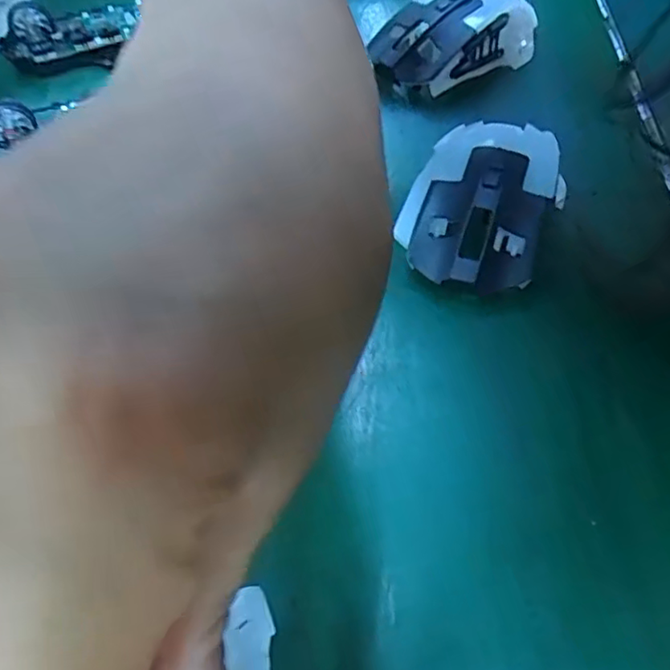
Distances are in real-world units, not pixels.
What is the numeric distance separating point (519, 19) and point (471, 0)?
35mm

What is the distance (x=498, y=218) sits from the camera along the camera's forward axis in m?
0.260

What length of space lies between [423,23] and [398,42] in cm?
1.7

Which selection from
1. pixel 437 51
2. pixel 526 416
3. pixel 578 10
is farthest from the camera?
pixel 578 10

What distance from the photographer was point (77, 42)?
0.390 m

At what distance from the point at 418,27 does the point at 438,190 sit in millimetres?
134

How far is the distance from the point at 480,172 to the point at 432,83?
0.103 m

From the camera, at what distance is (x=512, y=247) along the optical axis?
26.5 cm

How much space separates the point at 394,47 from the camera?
34.9 centimetres

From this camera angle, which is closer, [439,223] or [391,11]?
[439,223]

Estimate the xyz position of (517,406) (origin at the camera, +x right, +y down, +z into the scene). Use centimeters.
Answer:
(7.4, 2.9, 24.8)

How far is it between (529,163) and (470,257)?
0.053 meters

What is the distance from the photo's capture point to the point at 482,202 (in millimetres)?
261

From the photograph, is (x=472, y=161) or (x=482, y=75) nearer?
(x=472, y=161)

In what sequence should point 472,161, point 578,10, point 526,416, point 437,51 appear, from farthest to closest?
point 578,10
point 437,51
point 472,161
point 526,416

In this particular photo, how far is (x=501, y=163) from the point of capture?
26.7 centimetres

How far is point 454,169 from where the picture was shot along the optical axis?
0.275 metres

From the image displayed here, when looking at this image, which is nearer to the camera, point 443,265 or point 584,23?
point 443,265

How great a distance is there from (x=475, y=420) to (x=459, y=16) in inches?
9.10

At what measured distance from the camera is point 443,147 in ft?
0.957

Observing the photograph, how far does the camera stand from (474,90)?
0.359m

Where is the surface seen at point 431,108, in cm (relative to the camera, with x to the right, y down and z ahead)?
(5.6, -13.0, 35.1)

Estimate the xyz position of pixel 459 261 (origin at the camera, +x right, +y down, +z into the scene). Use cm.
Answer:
(5.3, -3.1, 25.8)
